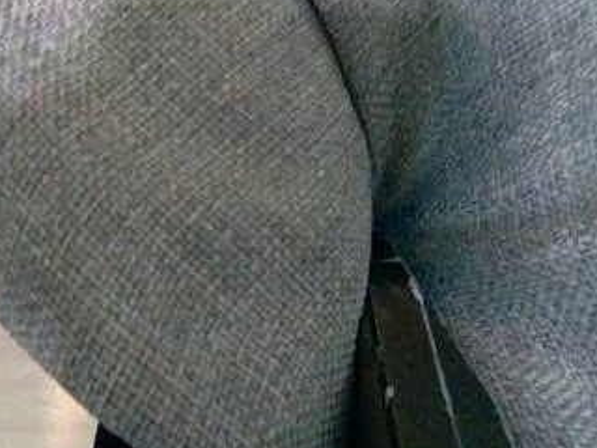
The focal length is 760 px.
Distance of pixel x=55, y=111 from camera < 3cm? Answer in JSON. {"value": false}
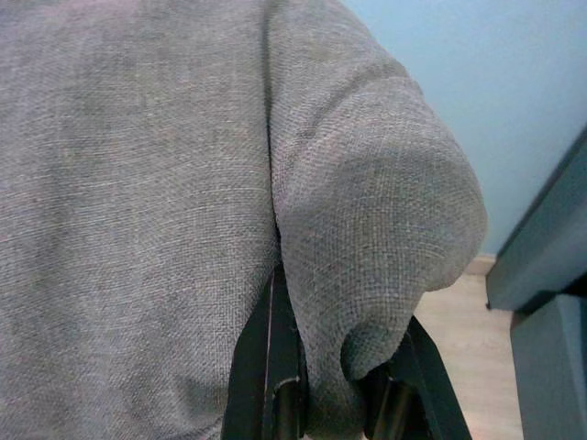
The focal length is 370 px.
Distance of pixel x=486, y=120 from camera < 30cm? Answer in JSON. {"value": false}
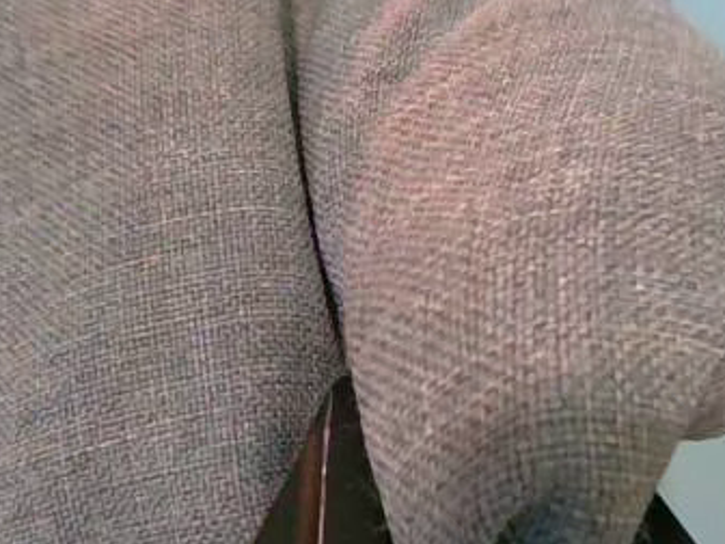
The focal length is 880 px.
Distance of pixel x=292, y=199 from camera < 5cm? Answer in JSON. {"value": false}
